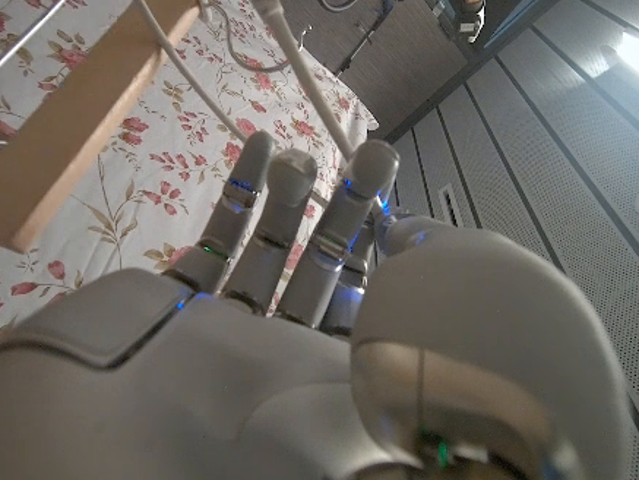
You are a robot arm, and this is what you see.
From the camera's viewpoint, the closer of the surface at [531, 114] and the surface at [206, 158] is the surface at [206, 158].
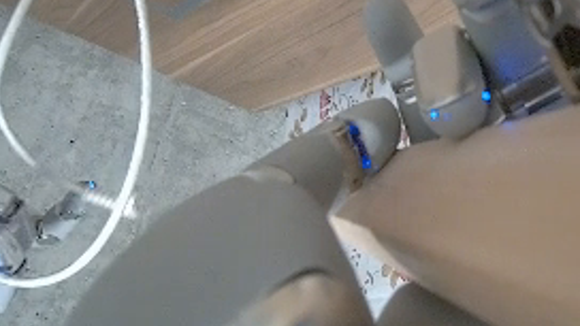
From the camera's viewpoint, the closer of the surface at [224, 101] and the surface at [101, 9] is the surface at [101, 9].
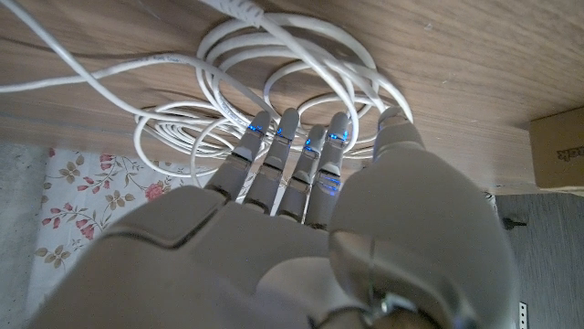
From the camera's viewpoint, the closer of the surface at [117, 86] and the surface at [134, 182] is the surface at [117, 86].
